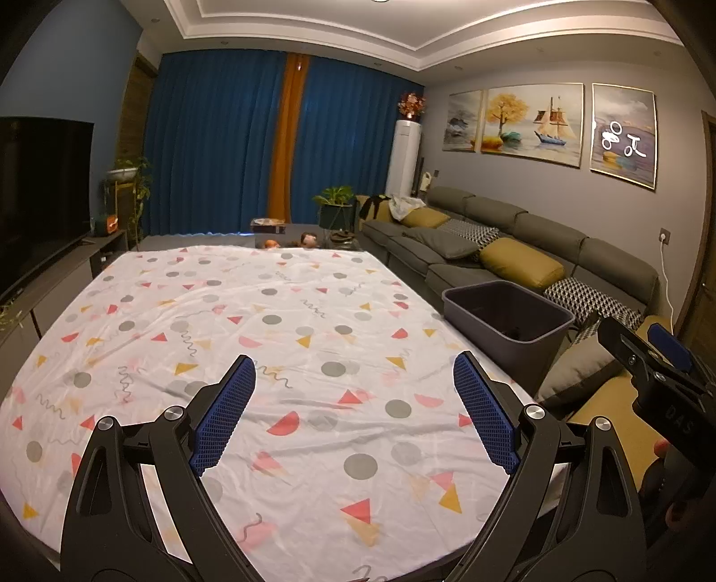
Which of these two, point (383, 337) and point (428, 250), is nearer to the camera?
point (383, 337)

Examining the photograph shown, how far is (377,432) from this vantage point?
260 mm

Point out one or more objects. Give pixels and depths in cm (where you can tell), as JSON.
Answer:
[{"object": "patterned tablecloth", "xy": [277, 340], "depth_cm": 38.2}, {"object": "low coffee table", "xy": [295, 230]}]

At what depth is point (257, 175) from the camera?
9.707 feet

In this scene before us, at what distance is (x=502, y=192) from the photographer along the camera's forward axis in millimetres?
2239

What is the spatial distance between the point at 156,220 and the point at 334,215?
2.63 metres

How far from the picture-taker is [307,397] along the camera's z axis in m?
0.29

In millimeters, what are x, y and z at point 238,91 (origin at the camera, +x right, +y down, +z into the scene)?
(-1402, -2315, 2426)

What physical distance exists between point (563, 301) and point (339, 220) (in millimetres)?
1410

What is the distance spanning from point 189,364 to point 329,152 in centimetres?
336.1

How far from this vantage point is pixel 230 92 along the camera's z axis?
2395 mm

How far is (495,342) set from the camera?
0.40m

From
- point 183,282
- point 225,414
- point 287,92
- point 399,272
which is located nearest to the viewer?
point 225,414

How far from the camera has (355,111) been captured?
9.936 feet

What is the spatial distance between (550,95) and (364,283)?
8.220ft

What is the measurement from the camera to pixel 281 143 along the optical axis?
9.467 ft

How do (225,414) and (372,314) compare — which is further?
(372,314)

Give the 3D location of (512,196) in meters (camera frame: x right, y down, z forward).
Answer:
(1.452, -0.822, 2.133)
